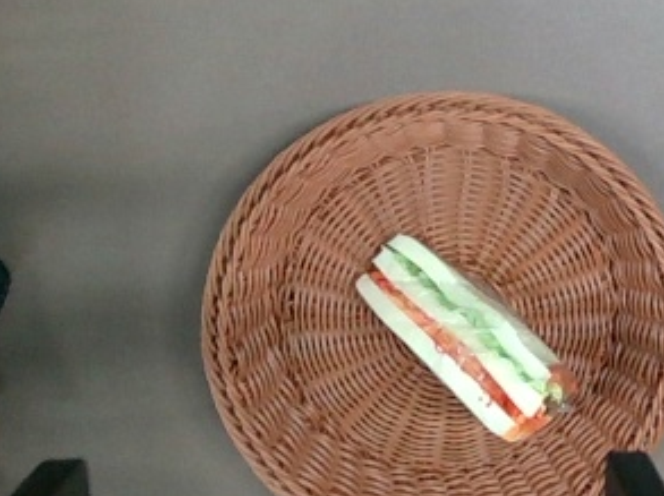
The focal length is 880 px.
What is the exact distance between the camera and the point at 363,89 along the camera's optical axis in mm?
551

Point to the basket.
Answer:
[286, 390]

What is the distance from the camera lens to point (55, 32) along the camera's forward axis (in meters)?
0.56

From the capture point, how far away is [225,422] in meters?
0.56

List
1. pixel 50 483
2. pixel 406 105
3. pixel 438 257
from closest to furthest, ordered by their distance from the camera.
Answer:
1. pixel 50 483
2. pixel 406 105
3. pixel 438 257

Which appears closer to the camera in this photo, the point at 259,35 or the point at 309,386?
the point at 259,35

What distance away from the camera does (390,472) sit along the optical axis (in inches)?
23.49

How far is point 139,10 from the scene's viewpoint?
55.5 centimetres

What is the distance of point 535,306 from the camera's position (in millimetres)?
562

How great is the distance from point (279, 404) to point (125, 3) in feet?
0.88

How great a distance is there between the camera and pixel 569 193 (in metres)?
0.54

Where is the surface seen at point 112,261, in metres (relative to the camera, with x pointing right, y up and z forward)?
(-0.140, -0.007, 0.599)

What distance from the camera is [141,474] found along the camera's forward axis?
0.64 metres

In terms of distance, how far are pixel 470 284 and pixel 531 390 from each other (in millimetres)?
82

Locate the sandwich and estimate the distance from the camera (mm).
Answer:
[465,338], 488 mm

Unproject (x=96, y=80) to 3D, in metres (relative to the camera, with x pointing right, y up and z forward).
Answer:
(-0.145, 0.106, 0.569)

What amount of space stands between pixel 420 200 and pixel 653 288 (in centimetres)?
15.4

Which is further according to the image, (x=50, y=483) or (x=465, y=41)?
(x=465, y=41)

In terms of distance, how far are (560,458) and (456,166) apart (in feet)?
0.67
